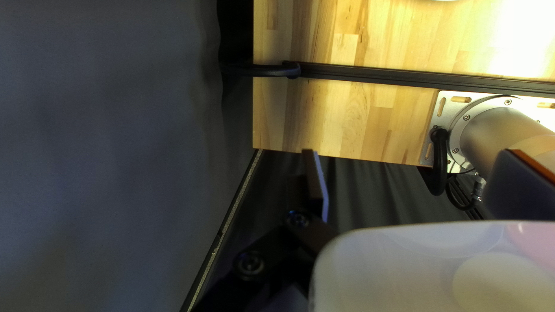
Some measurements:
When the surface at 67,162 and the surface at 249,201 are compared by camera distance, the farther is the surface at 249,201.
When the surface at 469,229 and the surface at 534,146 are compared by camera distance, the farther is the surface at 534,146.
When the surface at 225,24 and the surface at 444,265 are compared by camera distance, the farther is the surface at 225,24.
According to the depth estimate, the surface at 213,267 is 0.638 m from the camera.
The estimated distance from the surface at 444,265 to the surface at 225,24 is 0.609 m.
